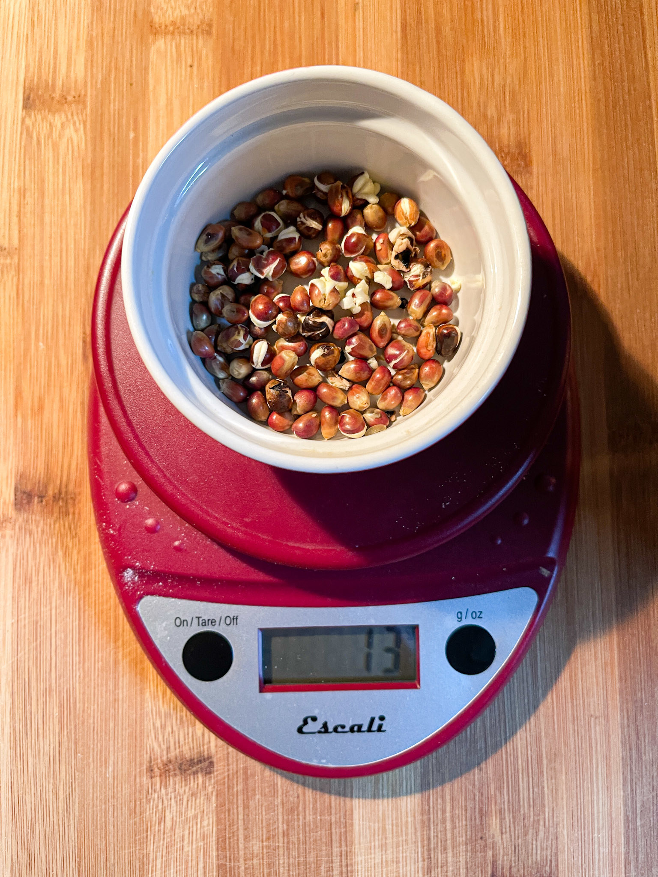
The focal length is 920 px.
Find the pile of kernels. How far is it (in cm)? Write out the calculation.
Location: (324, 308)
Opposite edges: (197, 250), (450, 355)
Span in the image = √((450 - 197)² + (355 - 250)²) = 274 px
Real span ≈ 8.4 cm
Depth = focal length · real span / span in the image = 920 · 8.4 / 274 = 28.2 cm
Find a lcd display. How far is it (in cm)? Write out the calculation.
Location: (339, 654)
Opposite edges: (262, 656), (415, 654)
Span in the image = √((415 - 262)² + (656 - 654)²) = 153 px
Real span ≈ 4.8 cm
Depth = focal length · real span / span in the image = 920 · 4.8 / 153 = 28.9 cm
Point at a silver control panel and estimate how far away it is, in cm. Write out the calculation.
Location: (334, 707)
Opposite edges: (176, 672), (509, 654)
Span in the image = √((509 - 176)² + (672 - 654)²) = 333 px
Real span ≈ 10.4 cm
Depth = focal length · real span / span in the image = 920 · 10.4 / 333 = 28.7 cm
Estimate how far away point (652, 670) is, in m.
0.312
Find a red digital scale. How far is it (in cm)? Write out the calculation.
Location: (339, 553)
Opposite edges: (115, 574), (571, 526)
Span in the image = √((571 - 115)² + (574 - 526)²) = 459 px
Real span ≈ 14.2 cm
Depth = focal length · real span / span in the image = 920 · 14.2 / 459 = 28.5 cm
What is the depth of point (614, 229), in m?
0.316
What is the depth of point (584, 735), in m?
0.311
